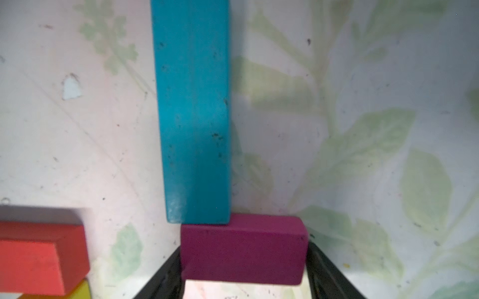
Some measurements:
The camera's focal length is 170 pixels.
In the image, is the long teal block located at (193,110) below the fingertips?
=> no
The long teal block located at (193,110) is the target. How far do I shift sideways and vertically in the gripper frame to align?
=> left by 20 mm, up by 72 mm
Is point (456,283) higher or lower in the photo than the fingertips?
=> lower
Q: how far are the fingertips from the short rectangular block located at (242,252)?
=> ~19 mm
